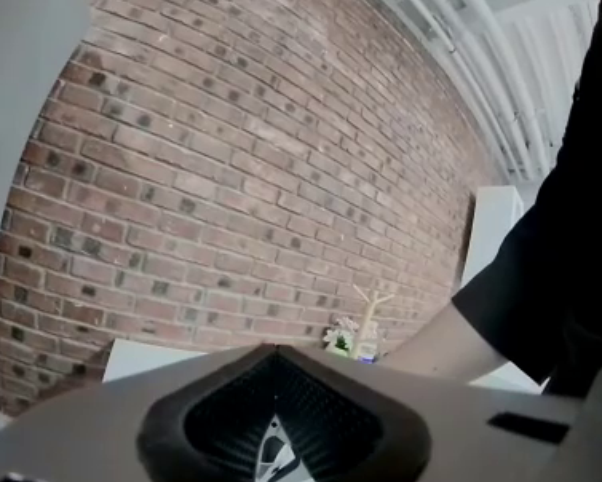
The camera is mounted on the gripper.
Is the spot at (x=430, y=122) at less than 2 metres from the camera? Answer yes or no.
Yes
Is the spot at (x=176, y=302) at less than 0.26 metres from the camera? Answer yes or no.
No
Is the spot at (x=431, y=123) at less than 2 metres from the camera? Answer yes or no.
Yes
